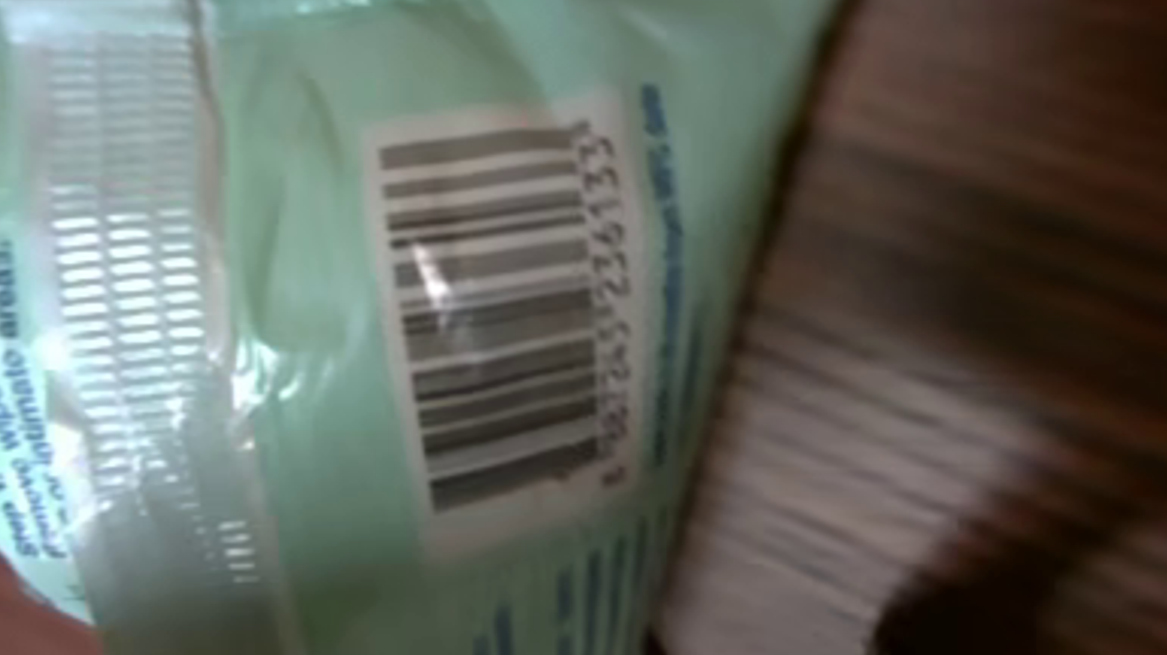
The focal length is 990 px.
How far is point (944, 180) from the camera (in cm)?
7.2
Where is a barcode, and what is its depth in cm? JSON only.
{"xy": [504, 216], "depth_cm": 6.0}
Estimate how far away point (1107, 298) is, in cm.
7.1
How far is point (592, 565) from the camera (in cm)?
7.4
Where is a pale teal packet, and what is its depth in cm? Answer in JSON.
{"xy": [344, 131], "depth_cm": 5.9}
